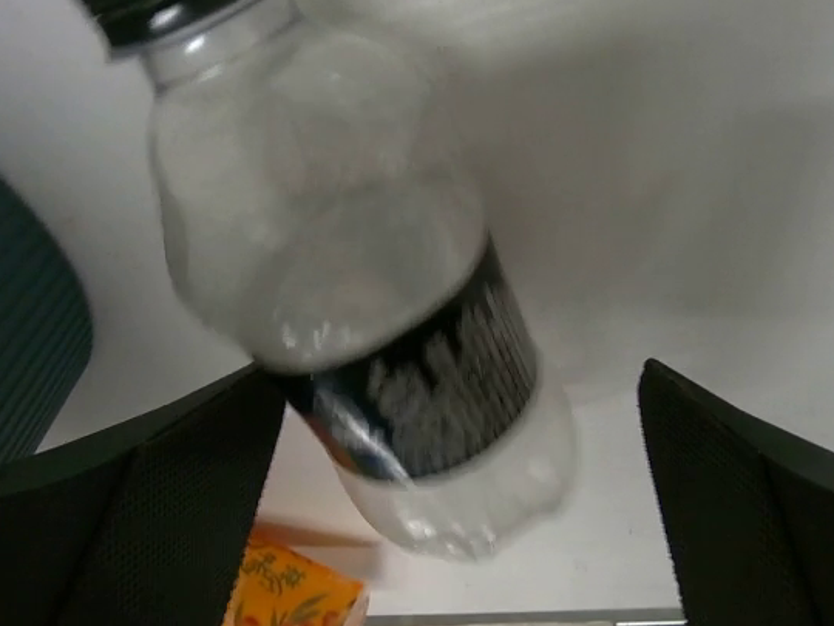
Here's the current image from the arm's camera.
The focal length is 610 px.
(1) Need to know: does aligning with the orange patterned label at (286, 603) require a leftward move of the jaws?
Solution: Yep.
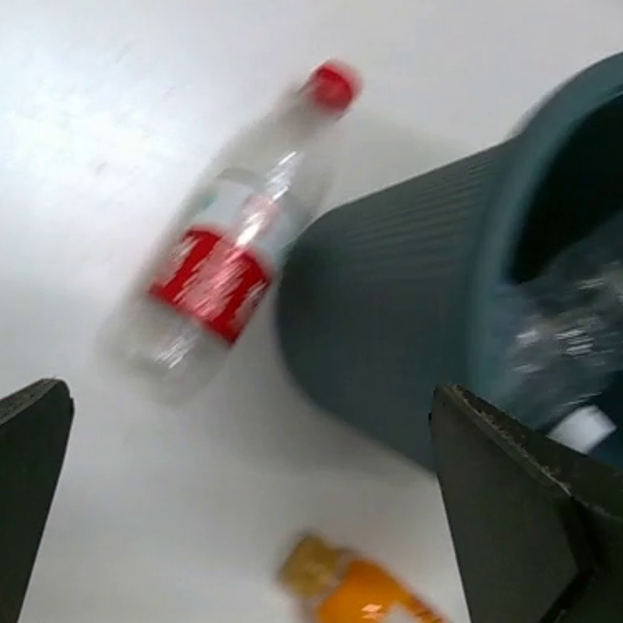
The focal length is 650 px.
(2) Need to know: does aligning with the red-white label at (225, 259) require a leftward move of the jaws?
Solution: Yep.
